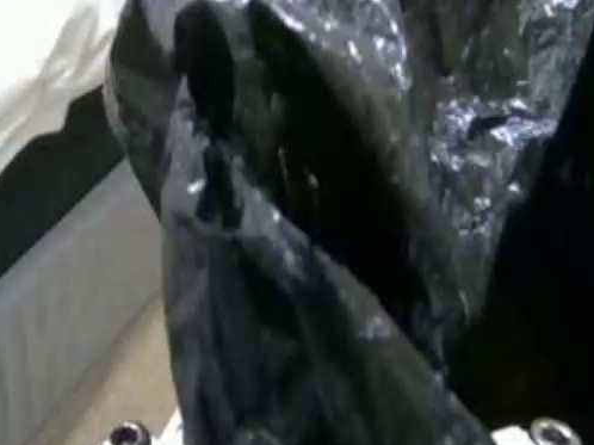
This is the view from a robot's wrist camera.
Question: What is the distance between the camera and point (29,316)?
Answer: Judging by eye, point (29,316) is 22.1 inches from the camera.

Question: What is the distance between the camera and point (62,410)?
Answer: Judging by eye, point (62,410) is 25.9 inches from the camera.

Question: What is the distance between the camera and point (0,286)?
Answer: Judging by eye, point (0,286) is 20.7 inches from the camera.

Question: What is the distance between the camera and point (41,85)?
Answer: Judging by eye, point (41,85) is 18.2 inches from the camera.

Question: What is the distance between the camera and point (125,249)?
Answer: Judging by eye, point (125,249) is 28.4 inches from the camera.

